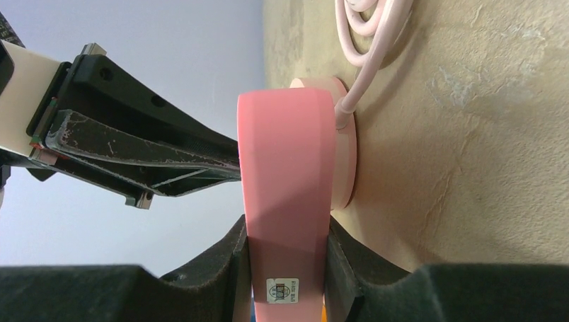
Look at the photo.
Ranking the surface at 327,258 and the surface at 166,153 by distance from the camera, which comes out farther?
That would be the surface at 166,153.
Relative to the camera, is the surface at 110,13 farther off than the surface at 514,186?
Yes
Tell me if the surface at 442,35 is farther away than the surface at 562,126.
Yes
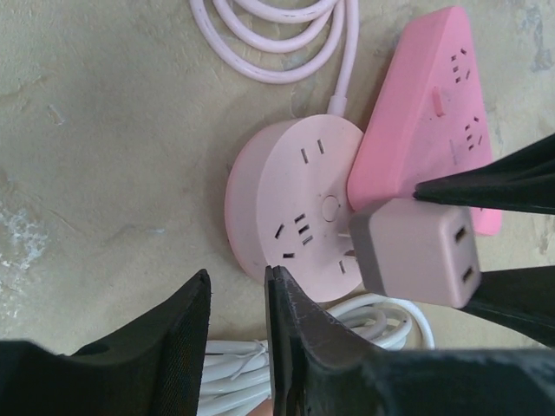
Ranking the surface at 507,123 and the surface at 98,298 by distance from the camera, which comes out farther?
That would be the surface at 507,123.
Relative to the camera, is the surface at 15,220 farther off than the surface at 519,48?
No
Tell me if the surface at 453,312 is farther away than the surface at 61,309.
Yes
